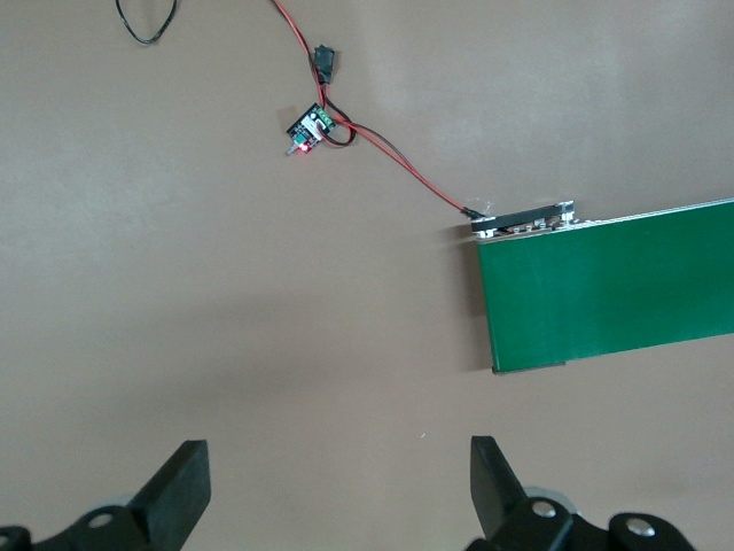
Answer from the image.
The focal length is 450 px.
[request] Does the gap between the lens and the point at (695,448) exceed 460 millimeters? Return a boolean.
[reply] True
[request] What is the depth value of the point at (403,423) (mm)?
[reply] 594 millimeters.
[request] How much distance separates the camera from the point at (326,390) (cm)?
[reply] 58.7 centimeters.
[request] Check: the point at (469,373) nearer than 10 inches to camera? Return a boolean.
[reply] False
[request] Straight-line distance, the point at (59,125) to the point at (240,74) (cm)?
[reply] 22.8 centimeters.
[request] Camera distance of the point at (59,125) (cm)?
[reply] 52.8 centimeters.
